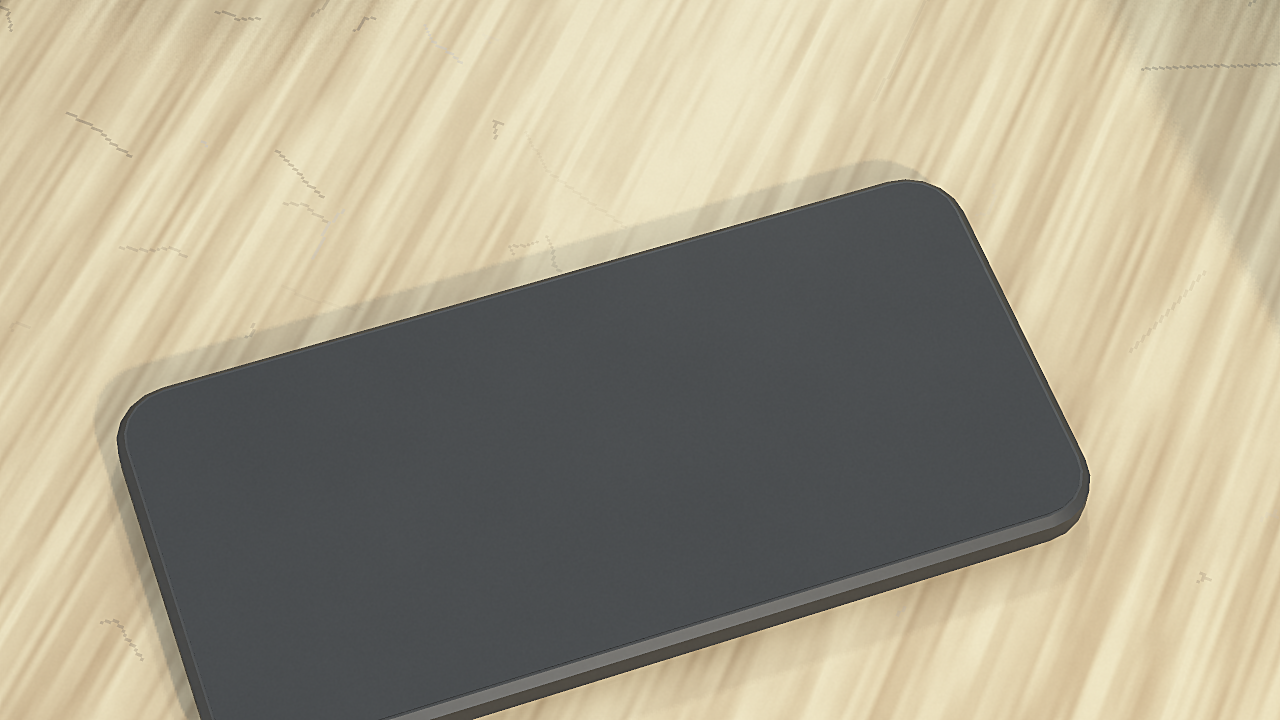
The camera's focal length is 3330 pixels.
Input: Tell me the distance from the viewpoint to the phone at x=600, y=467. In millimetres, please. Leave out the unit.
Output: 584
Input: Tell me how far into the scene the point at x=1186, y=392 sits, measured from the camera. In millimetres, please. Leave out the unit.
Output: 605
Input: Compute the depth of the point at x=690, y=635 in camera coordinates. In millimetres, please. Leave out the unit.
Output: 568
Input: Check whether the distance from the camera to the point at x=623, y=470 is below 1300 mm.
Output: Yep
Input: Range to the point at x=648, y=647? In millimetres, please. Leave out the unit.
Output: 567
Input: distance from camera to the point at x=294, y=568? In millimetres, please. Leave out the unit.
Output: 572
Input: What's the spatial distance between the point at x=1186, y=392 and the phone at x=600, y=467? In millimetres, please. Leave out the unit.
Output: 109
